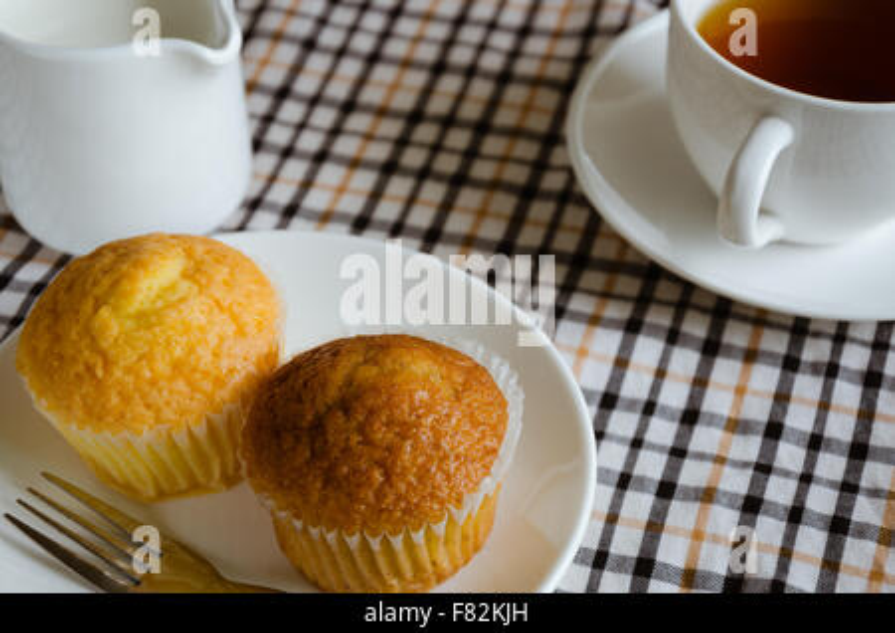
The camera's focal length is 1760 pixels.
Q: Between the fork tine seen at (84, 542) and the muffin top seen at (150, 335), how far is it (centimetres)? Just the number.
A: 5.3
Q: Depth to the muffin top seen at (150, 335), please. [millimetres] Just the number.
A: 438
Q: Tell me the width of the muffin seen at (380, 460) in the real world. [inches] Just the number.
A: 2.6
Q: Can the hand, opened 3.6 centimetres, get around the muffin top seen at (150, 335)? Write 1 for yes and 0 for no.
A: 0
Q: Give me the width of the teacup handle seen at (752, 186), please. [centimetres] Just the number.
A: 1.1
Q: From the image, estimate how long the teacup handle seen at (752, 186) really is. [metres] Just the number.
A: 0.035
